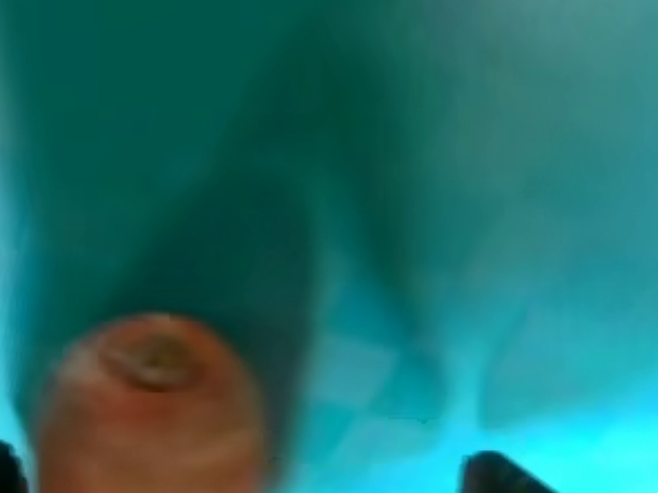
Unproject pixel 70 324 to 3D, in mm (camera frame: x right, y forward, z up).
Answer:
(-33, 88, -10)

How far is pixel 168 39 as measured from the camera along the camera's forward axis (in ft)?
0.229

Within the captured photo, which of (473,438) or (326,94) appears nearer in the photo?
(326,94)

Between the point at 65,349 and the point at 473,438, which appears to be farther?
the point at 473,438

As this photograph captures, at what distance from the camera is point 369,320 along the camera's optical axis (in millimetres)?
95

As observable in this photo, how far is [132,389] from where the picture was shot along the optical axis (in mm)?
85

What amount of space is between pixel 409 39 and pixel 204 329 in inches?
1.70

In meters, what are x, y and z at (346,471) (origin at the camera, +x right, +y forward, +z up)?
(0.002, 0.113, -0.034)

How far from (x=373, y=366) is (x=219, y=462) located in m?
0.024

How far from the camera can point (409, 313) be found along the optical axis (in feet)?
0.314

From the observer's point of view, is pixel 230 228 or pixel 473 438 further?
pixel 473 438

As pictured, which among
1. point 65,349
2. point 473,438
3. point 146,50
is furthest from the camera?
point 473,438

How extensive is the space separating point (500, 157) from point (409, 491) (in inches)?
2.35

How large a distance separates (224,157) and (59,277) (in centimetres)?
2.5

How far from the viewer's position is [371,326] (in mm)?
96

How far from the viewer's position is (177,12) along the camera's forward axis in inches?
2.70

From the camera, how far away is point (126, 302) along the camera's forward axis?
8.7cm

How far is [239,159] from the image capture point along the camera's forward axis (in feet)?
0.258

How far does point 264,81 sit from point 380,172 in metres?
0.017

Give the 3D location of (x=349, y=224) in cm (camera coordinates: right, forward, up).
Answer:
(0.2, 8.6, 0.3)

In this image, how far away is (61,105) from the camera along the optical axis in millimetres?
72

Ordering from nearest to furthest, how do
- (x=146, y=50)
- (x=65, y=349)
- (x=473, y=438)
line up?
(x=146, y=50) < (x=65, y=349) < (x=473, y=438)

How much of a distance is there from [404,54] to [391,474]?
67 millimetres
